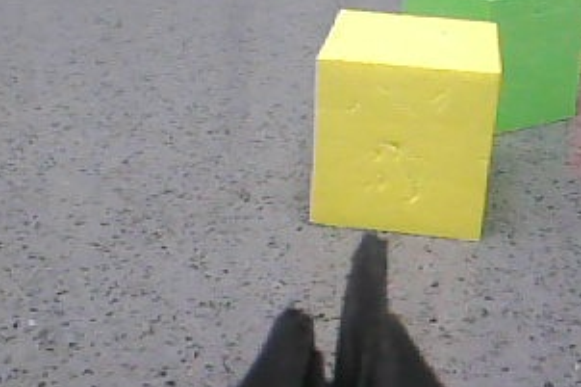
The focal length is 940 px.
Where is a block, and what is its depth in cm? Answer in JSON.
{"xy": [408, 83], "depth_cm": 30.7}
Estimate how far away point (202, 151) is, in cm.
38.7
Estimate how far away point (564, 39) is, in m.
0.418
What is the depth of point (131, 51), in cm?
50.2
